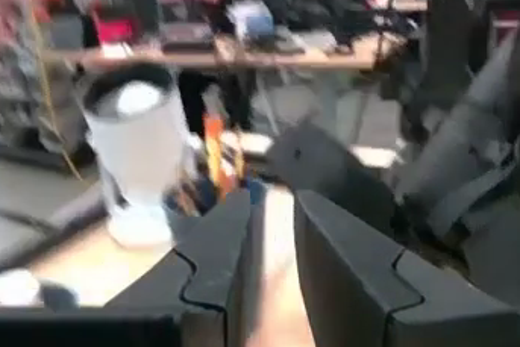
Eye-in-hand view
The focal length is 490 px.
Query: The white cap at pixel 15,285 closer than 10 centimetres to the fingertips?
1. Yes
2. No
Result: 2.
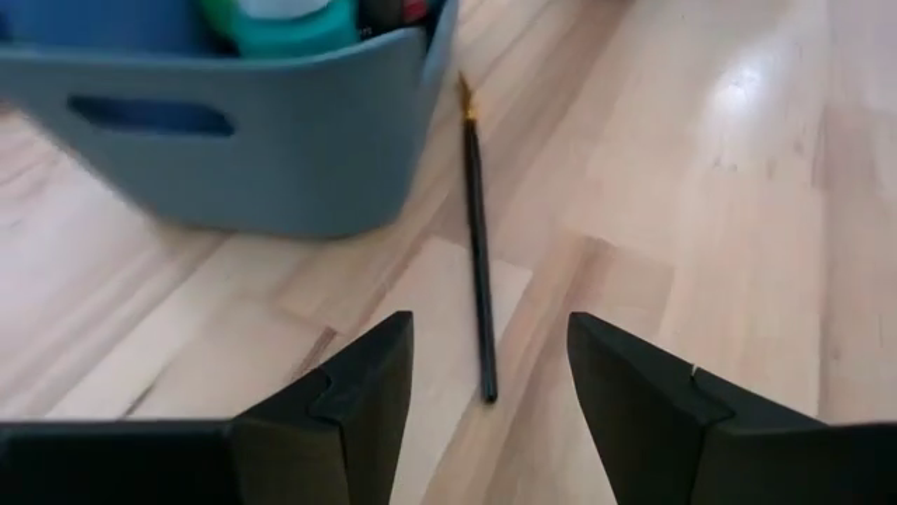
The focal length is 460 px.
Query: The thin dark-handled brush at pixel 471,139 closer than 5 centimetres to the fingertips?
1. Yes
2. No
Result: 2.
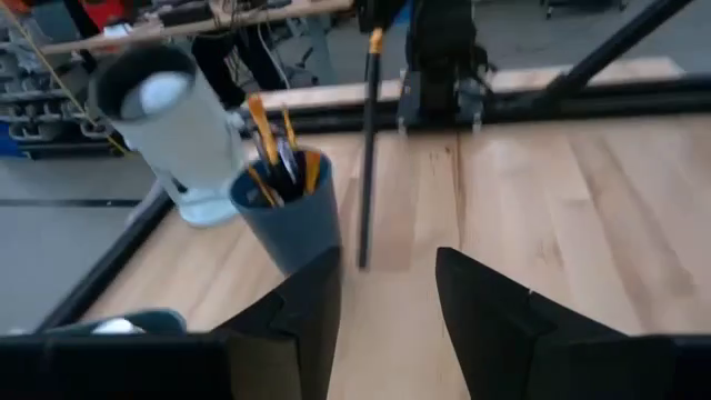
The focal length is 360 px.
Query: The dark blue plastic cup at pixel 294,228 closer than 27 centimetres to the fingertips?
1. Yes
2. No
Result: 1.
